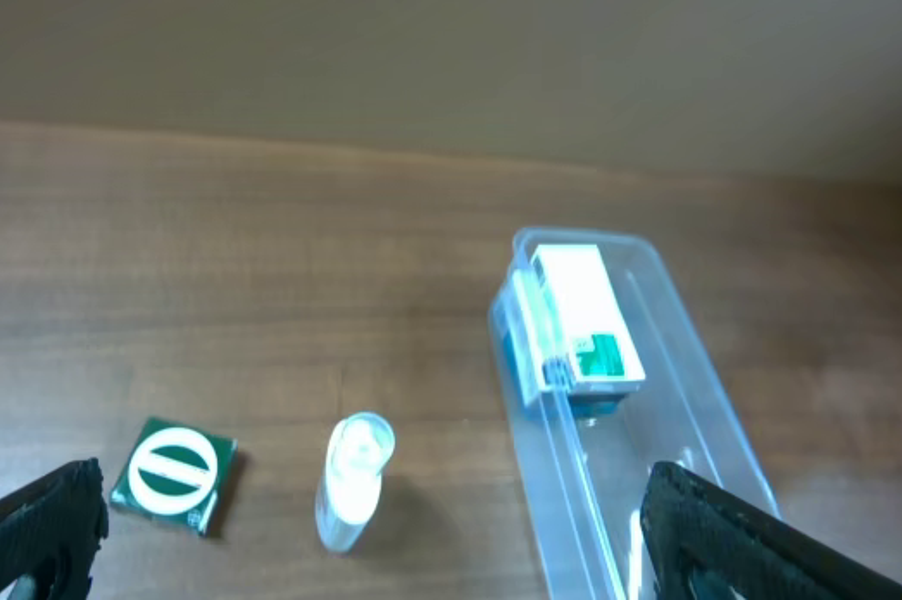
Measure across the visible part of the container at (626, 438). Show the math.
True size: about 15.7 cm
Opposite edges: (510, 432), (718, 382)
Size in pixels = sqrt((718 - 510)^2 + (432 - 382)^2) = 214 px
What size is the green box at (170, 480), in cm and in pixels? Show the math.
True size: about 6.2 cm
Opposite edges: (158, 519), (189, 425)
Size in pixels = sqrt((189 - 158)^2 + (519 - 425)^2) = 99 px
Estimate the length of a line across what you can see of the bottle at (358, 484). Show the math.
True size: about 3.1 cm
Opposite edges: (325, 474), (379, 490)
Size in pixels = sqrt((379 - 325)^2 + (490 - 474)^2) = 56 px
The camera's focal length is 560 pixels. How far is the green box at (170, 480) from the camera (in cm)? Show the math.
Depth = focal length * true size / size in pixels = 560 * 6.2 / 99 = 35.1 cm
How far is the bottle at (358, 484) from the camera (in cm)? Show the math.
Depth = focal length * true size / size in pixels = 560 * 3.1 / 56 = 31.0 cm
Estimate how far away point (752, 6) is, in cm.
53.1
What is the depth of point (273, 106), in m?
0.579
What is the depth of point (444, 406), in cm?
46.3
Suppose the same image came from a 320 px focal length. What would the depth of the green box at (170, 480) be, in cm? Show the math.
Depth = focal length * true size / size in pixels = 320 * 6.2 / 99 = 20.0 cm
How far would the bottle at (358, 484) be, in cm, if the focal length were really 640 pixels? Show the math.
Depth = focal length * true size / size in pixels = 640 * 3.1 / 56 = 35.4 cm
